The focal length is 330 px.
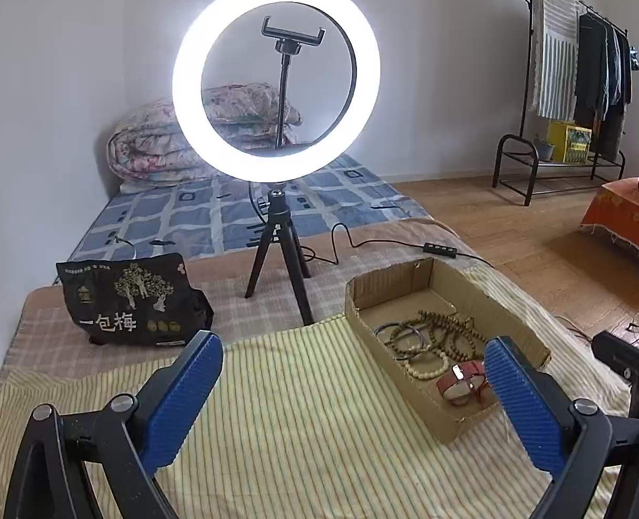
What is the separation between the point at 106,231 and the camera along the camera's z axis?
839 millimetres

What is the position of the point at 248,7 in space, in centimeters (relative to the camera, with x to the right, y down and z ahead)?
(-8.1, -25.6, 25.3)

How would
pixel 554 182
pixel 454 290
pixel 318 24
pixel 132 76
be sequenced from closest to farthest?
pixel 318 24 → pixel 454 290 → pixel 132 76 → pixel 554 182

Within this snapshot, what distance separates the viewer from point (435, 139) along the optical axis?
1.850m

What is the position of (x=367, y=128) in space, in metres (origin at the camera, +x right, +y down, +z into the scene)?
(0.264, -0.739, 1.721)

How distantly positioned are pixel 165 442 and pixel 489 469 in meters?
0.335

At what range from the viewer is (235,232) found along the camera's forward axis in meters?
0.781

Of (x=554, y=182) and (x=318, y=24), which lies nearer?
(x=318, y=24)

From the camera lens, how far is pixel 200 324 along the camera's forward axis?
1.455 feet

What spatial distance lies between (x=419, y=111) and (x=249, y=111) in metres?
1.147

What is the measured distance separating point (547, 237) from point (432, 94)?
106.9cm

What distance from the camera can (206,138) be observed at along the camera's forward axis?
329 mm

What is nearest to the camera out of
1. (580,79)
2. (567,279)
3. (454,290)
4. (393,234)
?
(454,290)

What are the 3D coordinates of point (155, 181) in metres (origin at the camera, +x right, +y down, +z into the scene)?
(-0.615, -0.280, 1.078)

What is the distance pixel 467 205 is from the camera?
1.639m

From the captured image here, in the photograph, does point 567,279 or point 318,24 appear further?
point 567,279

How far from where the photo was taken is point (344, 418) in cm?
33.9

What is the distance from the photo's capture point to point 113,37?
3.119 feet

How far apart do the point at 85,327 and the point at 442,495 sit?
53.3cm

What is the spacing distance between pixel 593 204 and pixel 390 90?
1288 millimetres

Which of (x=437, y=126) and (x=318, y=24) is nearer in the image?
(x=318, y=24)

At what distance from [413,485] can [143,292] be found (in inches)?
15.98

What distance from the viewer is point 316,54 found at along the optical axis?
4.699 feet
